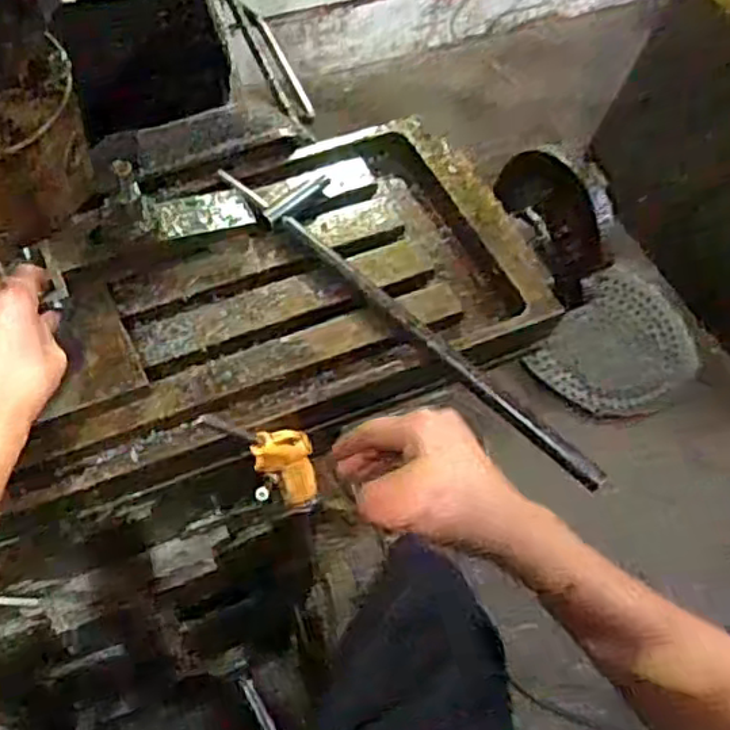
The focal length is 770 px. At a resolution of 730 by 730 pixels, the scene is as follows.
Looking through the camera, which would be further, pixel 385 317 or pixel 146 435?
pixel 385 317

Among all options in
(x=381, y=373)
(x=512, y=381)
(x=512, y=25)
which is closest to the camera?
(x=381, y=373)

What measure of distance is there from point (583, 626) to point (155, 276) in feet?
1.289

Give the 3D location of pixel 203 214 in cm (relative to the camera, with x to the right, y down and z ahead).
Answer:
(-12.9, -11.4, 59.0)

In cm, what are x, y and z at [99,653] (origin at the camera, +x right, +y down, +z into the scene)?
(-23.7, 25.7, 63.1)

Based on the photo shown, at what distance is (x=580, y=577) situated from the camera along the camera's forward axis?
1.441 ft

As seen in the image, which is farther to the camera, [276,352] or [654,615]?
[276,352]

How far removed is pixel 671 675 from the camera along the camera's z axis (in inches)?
16.67

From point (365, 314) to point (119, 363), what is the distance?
19.7 centimetres

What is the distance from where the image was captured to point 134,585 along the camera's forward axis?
645mm

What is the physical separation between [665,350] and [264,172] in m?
1.353

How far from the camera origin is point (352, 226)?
0.669m

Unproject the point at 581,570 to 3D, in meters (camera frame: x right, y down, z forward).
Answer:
(0.114, 0.115, 0.439)

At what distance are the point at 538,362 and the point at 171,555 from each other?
1221 millimetres

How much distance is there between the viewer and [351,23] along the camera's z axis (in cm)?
204.2

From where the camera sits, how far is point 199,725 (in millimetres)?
629

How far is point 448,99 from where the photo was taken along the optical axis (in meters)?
2.211

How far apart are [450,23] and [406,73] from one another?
0.158 meters

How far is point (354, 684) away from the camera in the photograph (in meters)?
0.662

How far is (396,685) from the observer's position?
0.655 metres

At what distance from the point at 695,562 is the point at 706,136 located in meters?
0.960

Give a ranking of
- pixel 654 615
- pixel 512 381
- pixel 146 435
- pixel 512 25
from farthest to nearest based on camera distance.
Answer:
pixel 512 25 → pixel 512 381 → pixel 146 435 → pixel 654 615

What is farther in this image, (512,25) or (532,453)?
(512,25)
